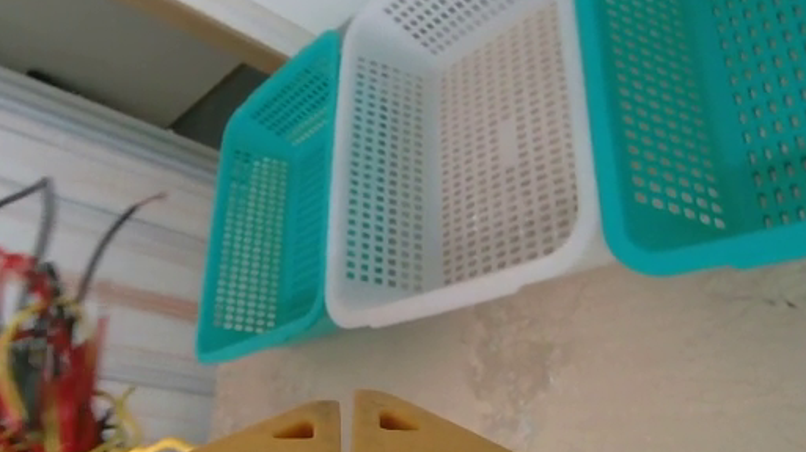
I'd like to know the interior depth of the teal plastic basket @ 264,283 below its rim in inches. 4 in
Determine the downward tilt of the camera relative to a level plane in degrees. 38 degrees
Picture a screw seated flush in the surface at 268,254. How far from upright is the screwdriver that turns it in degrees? 79 degrees
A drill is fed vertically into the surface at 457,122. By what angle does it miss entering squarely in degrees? 0 degrees
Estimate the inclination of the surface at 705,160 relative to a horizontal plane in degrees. 75 degrees
